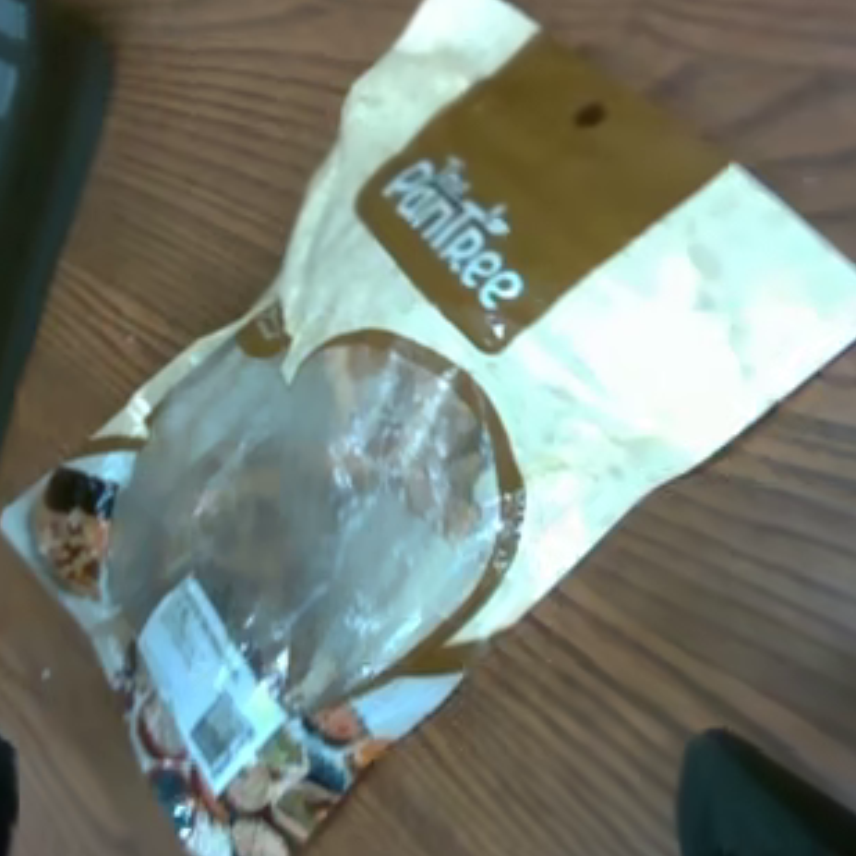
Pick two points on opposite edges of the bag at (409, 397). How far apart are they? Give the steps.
Real size: about 21.7 cm
Opposite edges: (119, 689), (683, 124)
Apparent size = sqrt((683 - 119)^2 + (689 - 124)^2) = 798 px
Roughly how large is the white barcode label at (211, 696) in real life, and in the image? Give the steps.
Real size: about 4.9 cm
Opposite edges: (153, 609), (252, 757)
Apparent size = sqrt((252 - 153)^2 + (757 - 609)^2) = 178 px
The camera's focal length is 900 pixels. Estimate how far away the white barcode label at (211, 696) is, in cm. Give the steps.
Depth = focal length * real size / apparent size = 900 * 4.9 / 178 = 24.8 cm
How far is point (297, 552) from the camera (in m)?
0.233
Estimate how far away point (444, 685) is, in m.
0.224
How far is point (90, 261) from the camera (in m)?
0.386
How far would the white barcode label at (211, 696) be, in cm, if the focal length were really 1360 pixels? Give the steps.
Depth = focal length * real size / apparent size = 1360 * 4.9 / 178 = 37.4 cm
